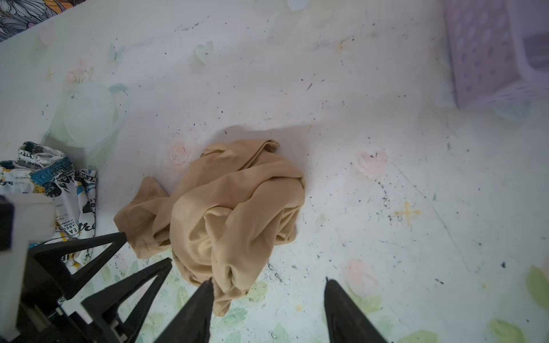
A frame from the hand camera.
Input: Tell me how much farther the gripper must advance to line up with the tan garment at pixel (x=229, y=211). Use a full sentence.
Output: The forward distance from the fingertips along the tool axis to the tan garment is 10.1 cm.
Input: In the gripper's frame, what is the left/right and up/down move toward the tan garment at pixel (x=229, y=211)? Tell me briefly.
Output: Go 3.8 cm to the left and 2.6 cm down.
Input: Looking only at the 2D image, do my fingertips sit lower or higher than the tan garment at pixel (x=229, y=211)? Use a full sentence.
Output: In the 2D image, the fingertips appear lower than the tan garment at pixel (x=229, y=211).
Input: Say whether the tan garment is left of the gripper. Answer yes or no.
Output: yes
